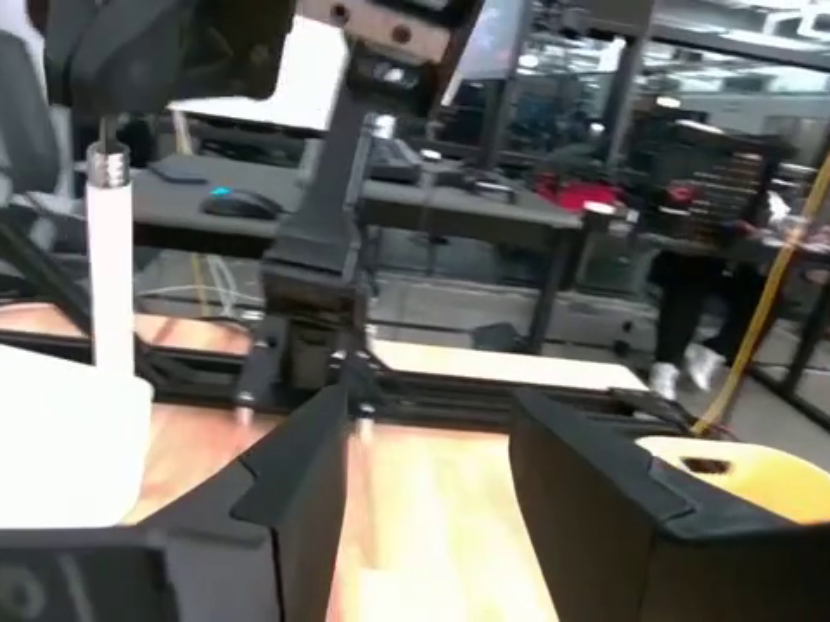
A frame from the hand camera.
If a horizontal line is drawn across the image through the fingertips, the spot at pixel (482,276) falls above it.
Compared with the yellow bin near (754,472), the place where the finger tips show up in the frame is higher.
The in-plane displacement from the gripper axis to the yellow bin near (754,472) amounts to 269 mm right and 205 mm down.
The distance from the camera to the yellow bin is 419 mm.
